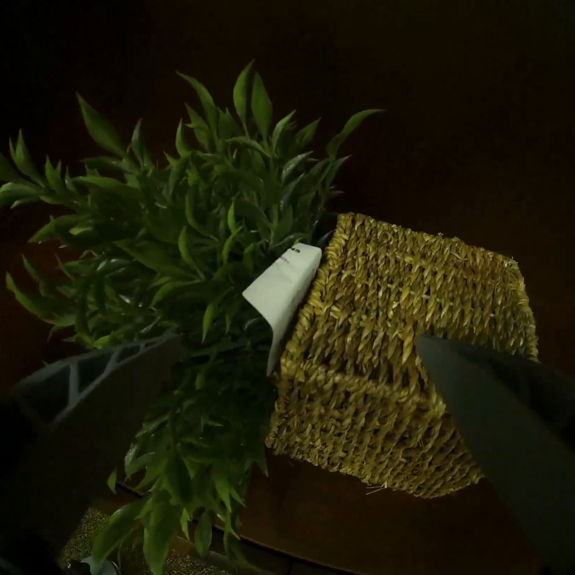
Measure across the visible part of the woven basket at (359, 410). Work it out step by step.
Physical span ≈ 16.2 cm
Opposite edges: (365, 482), (449, 239)
Span in pixels = √((449 − 365)² + (482 − 239)²) = 257 px
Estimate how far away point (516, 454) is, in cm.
6.6
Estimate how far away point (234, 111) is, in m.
0.32
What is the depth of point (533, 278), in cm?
33.8
